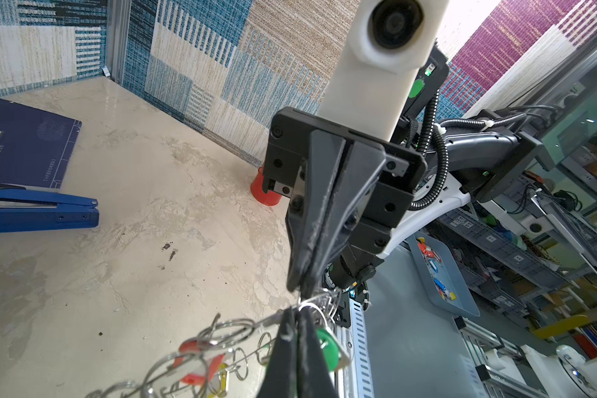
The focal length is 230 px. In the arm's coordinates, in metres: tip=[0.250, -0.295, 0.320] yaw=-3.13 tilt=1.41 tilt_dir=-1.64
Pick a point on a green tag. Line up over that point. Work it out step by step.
Green tag: pixel (327, 346)
Spot straight below the gripper: below the image
Offset right in the image: about 0.002 m
Offset up in the image: about -0.015 m (as if seen from straight overhead; perspective puts the point's pixel above the landing spot)
Image right, in the arm's axes = (cos(yaw), sin(yaw)) = (cos(-3.13), sin(-3.13)) = (-1.000, -0.012)
Image up, in the arm's axes = (-sin(yaw), cos(yaw)) = (0.012, -1.000)
Move = offset right * image right + offset up * image up = 0.002 * (-1.000, -0.012) + (-0.015) * (0.012, -1.000) = (-0.002, 0.015) m
New position = tip + move = (0.250, -0.295) + (-0.002, 0.015) = (0.248, -0.280) m
Distance to move = sqrt((-0.002)^2 + 0.015^2) = 0.015 m
Lined up to begin with (within 0.02 m)? 0.015 < 0.02, so yes
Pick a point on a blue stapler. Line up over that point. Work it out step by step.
Blue stapler: pixel (38, 210)
Spot straight below the gripper: below the image
Offset right in the image: about -0.254 m
Offset up in the image: about 0.191 m
Image right, in the arm's axes = (cos(yaw), sin(yaw)) = (cos(-3.13), sin(-3.13)) = (-1.000, -0.012)
Image up, in the arm's axes = (-sin(yaw), cos(yaw)) = (0.012, -1.000)
Move = offset right * image right + offset up * image up = -0.254 * (-1.000, -0.012) + 0.191 * (0.012, -1.000) = (0.256, -0.188) m
New position = tip + move = (0.250, -0.295) + (0.256, -0.188) = (0.506, -0.483) m
Distance to move = sqrt(0.256^2 + (-0.188)^2) = 0.318 m
Lined up to begin with (within 0.02 m)? 0.318 >= 0.02, so no
